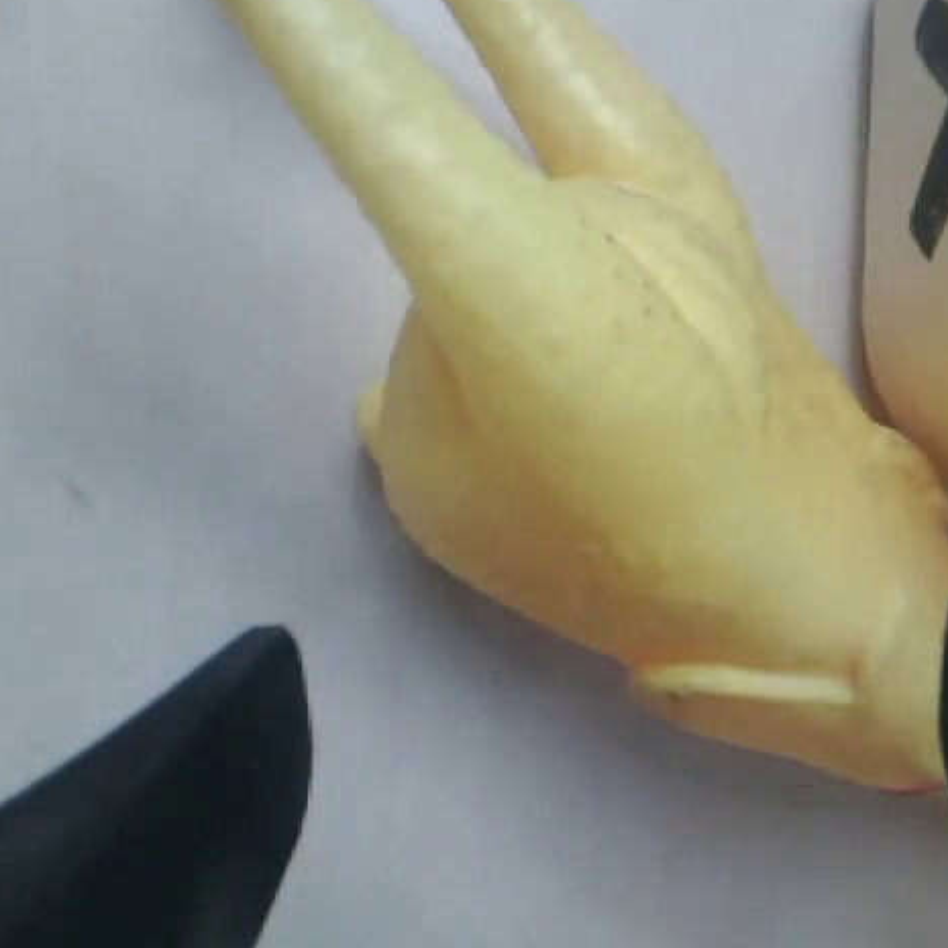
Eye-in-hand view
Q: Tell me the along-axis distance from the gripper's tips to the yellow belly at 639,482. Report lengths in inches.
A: approx. 1.0 inches
